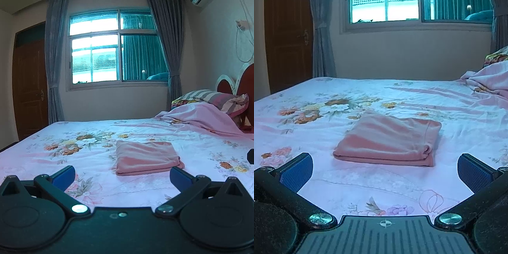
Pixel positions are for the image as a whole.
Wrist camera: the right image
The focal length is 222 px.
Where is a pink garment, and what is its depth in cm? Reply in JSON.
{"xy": [390, 142], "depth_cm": 55.6}
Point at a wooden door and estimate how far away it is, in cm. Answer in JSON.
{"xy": [288, 25], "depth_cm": 228.8}
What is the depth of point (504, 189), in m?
0.070
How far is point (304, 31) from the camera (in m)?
2.234
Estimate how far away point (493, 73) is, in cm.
96.1
